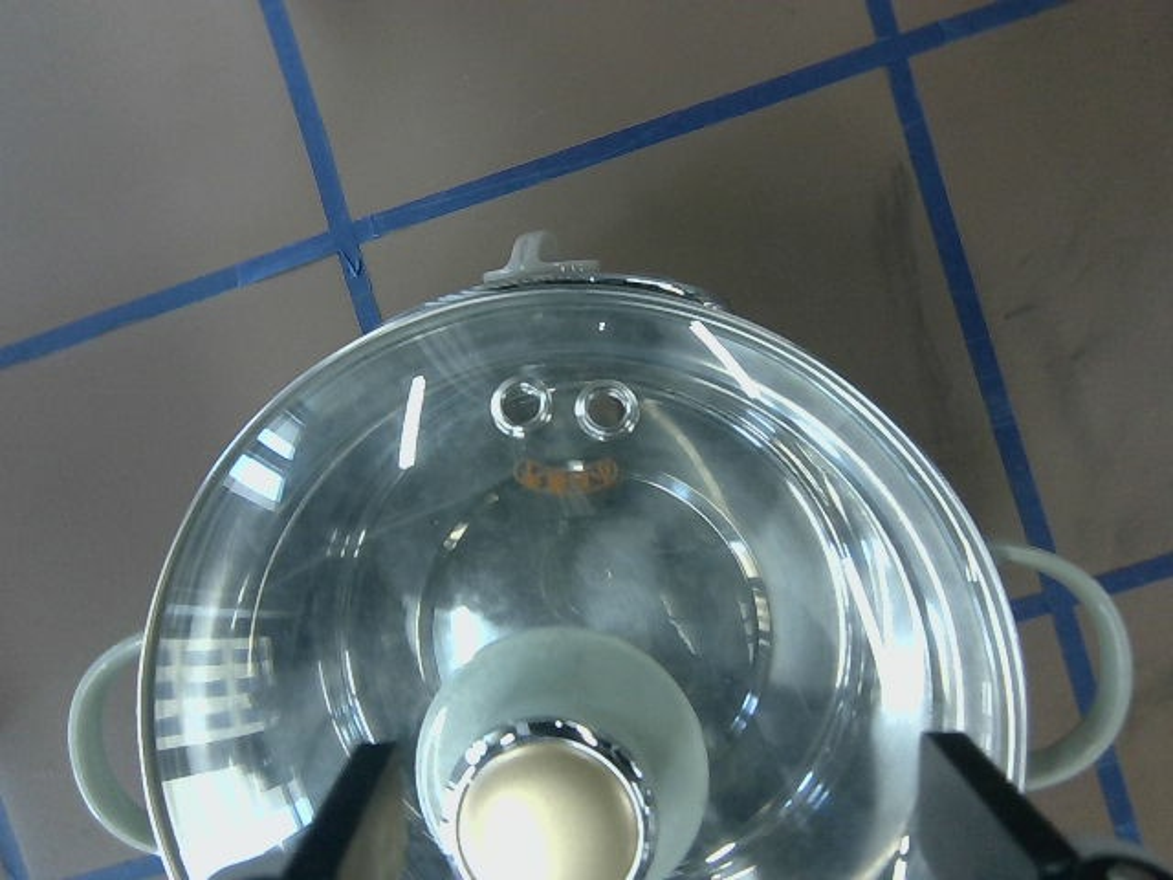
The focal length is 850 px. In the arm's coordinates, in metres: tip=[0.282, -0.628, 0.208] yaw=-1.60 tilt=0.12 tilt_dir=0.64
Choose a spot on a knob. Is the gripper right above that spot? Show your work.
Knob: pixel (552, 814)
Where the gripper would land: (655, 703)
Offset right in the image ≈ -0.021 m
Offset up in the image ≈ -0.015 m
Image right, in the arm's axes = (cos(yaw), sin(yaw)) = (cos(-1.60), sin(-1.60)) = (-0.029, -1.000)
Image up, in the arm's axes = (-sin(yaw), cos(yaw)) = (1.000, -0.029)
Move = offset right × image right + offset up × image up = -0.021 × (-0.029, -1.000) + (-0.015) × (1.000, -0.029) = (-0.014, 0.021) m
Goal = tip + move = (0.282, -0.628) + (-0.014, 0.021) = (0.268, -0.607) m
Distance to move = √((-0.014)² + 0.021²) = 0.025 m
Lined up (within 0.02 m)? 0.025 ≥ 0.02, so no
